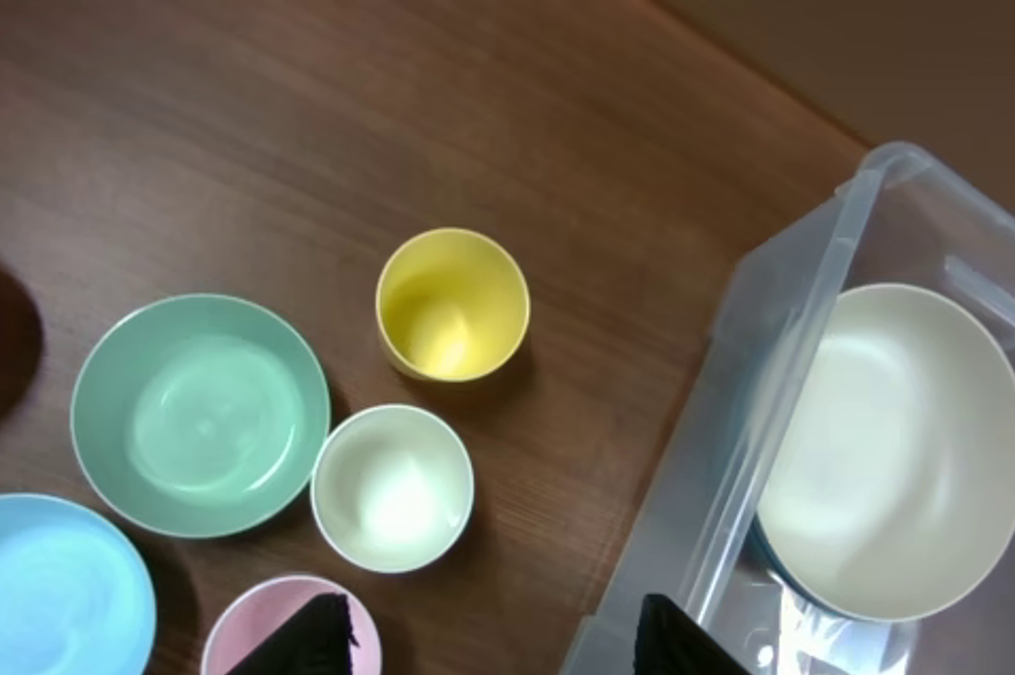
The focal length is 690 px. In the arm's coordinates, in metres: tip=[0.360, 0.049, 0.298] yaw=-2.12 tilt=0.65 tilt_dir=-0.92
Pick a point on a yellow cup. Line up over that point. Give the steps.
Yellow cup: at (451, 300)
Going straight down, the gripper lands at: (353, 516)
Gap right in the picture: about 0.053 m
Gap up in the picture: about 0.128 m
Picture right, in the arm's axes = (cos(yaw), sin(yaw)) = (cos(-2.12), sin(-2.12)) = (-0.522, -0.853)
Picture up, in the arm's axes = (-sin(yaw), cos(yaw)) = (0.853, -0.522)
Move = gap right * picture right + gap up * picture up = 0.053 * (-0.522, -0.853) + 0.128 * (0.853, -0.522) = (0.082, -0.112) m
Goal = tip + move = (0.360, 0.049) + (0.082, -0.112) = (0.442, -0.063) m
Distance to move = sqrt(0.082^2 + (-0.112)^2) = 0.139 m
Already lined up (within 0.02 m)? 0.139 >= 0.02, so no
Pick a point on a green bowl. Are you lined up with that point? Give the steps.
Green bowl: at (202, 404)
Going straight down, the gripper lands at: (353, 516)
Gap right in the picture: about -0.083 m
Gap up in the picture: about 0.059 m
Picture right, in the arm's axes = (cos(yaw), sin(yaw)) = (cos(-2.12), sin(-2.12)) = (-0.522, -0.853)
Picture up, in the arm's axes = (-sin(yaw), cos(yaw)) = (0.853, -0.522)
Move = gap right * picture right + gap up * picture up = -0.083 * (-0.522, -0.853) + 0.059 * (0.853, -0.522) = (0.094, 0.040) m
Goal = tip + move = (0.360, 0.049) + (0.094, 0.040) = (0.454, 0.089) m
Distance to move = sqrt(0.094^2 + 0.040^2) = 0.102 m
Lined up (within 0.02 m)? 0.102 >= 0.02, so no
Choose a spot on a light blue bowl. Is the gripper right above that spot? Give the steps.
Light blue bowl: at (3, 618)
Going straight down, the gripper lands at: (353, 516)
Gap right in the picture: about -0.170 m
Gap up in the picture: about -0.052 m
Picture right, in the arm's axes = (cos(yaw), sin(yaw)) = (cos(-2.12), sin(-2.12)) = (-0.522, -0.853)
Picture up, in the arm's axes = (-sin(yaw), cos(yaw)) = (0.853, -0.522)
Move = gap right * picture right + gap up * picture up = -0.170 * (-0.522, -0.853) + (-0.052) * (0.853, -0.522) = (0.044, 0.172) m
Goal = tip + move = (0.360, 0.049) + (0.044, 0.172) = (0.404, 0.221) m
Distance to move = sqrt(0.044^2 + 0.172^2) = 0.178 m
Lined up (within 0.02 m)? 0.178 >= 0.02, so no
